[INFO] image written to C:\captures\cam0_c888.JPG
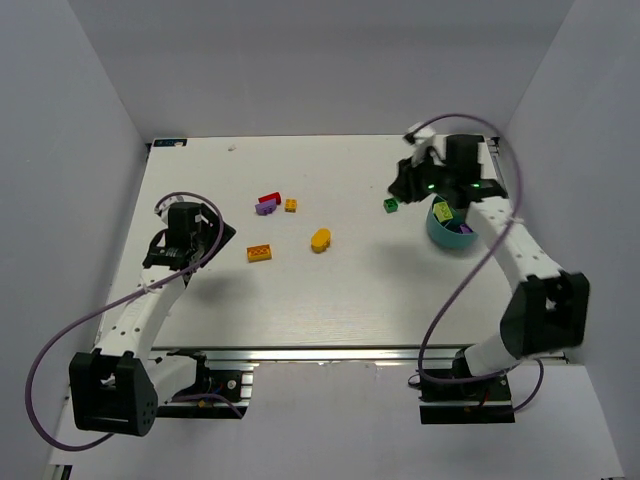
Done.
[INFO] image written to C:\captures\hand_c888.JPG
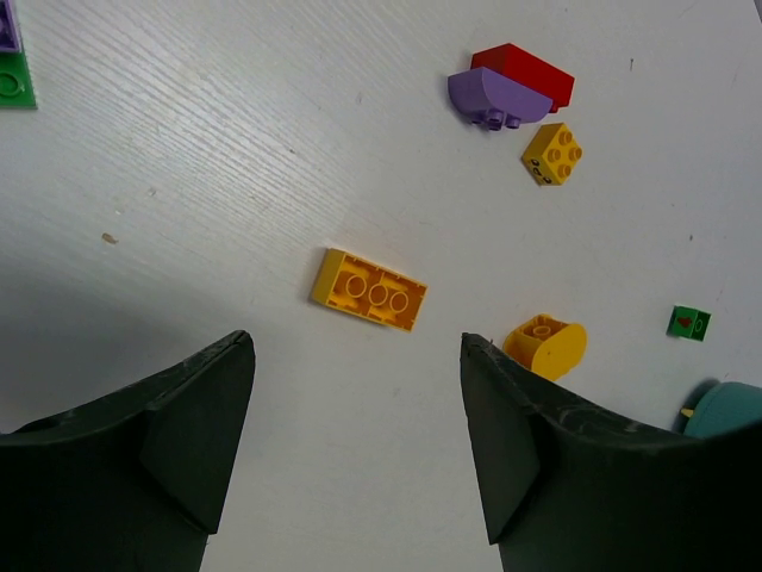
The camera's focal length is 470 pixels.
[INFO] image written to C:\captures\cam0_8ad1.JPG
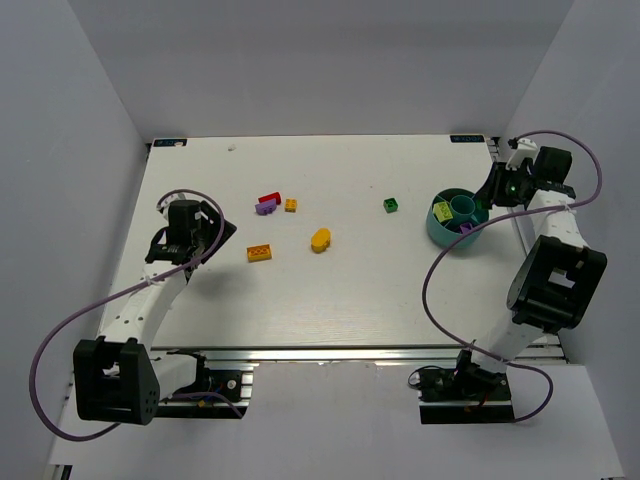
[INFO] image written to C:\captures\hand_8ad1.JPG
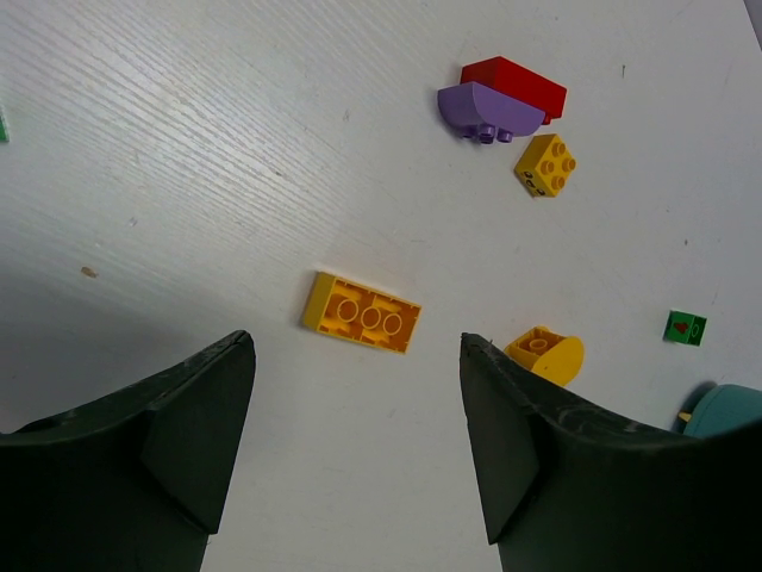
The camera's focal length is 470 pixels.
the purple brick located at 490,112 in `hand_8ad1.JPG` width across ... 3.0 centimetres.
